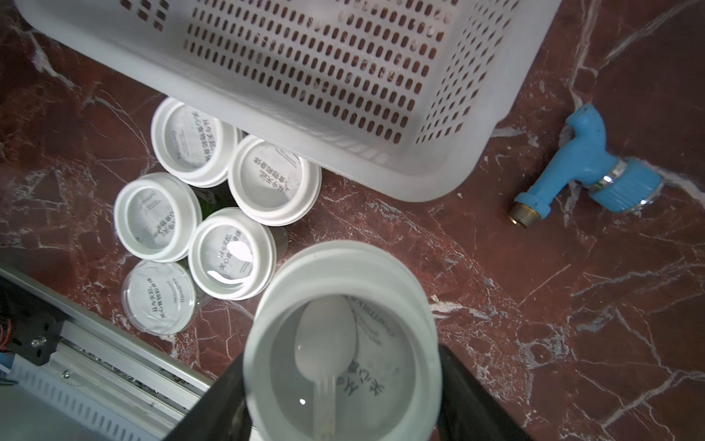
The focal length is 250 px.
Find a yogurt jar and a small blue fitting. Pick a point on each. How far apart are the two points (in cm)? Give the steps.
Yogurt jar: pixel (273, 179), depth ≈ 20.2 cm
Small blue fitting: pixel (622, 182), depth ≈ 19.6 cm
Offset in the image plane ≈ 28.0 cm
Depth offset = 20.2 - 19.6 = 0.6 cm
Total distance = sqrt(offset in the image plane^2 + depth offset^2) = sqrt(28.0^2 + 0.6^2) = 28.0 cm
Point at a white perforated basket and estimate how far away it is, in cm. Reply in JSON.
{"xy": [380, 86], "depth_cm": 24.2}
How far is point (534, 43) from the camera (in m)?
0.135
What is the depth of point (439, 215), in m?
0.250
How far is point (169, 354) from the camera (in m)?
0.303
